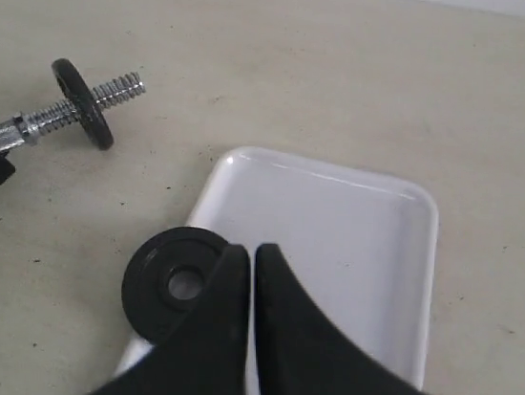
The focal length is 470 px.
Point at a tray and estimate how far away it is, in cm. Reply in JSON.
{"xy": [336, 237], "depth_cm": 39.4}
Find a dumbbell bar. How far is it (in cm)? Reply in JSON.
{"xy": [122, 90], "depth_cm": 42.9}
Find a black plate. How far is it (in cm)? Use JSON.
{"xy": [150, 291], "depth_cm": 34.4}
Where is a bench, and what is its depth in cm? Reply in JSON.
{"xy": [383, 65], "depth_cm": 54.1}
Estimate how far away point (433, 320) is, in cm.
34.6
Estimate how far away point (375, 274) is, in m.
0.37
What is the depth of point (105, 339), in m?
0.35
